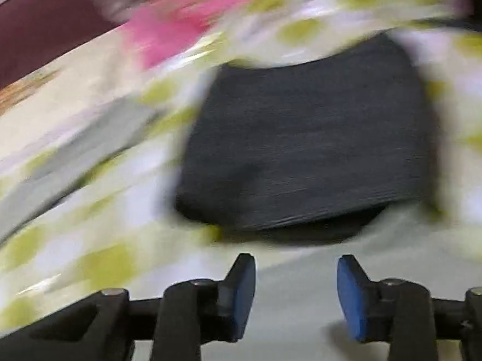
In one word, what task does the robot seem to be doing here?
Folding
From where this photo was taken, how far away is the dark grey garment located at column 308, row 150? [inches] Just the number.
12.6
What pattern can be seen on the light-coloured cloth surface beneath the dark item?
It has a blurry pattern of yellow-green patches on white.
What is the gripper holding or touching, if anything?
Nothing between its fingers
